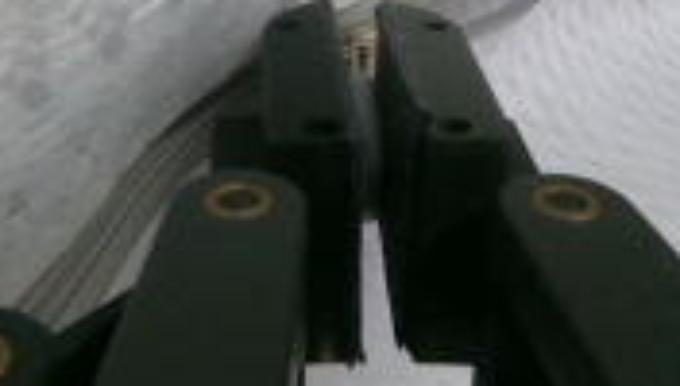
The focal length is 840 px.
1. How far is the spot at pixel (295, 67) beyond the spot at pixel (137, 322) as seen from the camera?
about 1.4 inches
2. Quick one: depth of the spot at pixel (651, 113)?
about 7.0 inches
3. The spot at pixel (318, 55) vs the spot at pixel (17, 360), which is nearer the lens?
the spot at pixel (17, 360)
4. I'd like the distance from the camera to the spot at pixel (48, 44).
about 4.3 inches
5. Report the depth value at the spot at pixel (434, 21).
about 4.1 inches
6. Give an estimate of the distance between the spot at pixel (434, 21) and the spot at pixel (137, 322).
about 2.3 inches
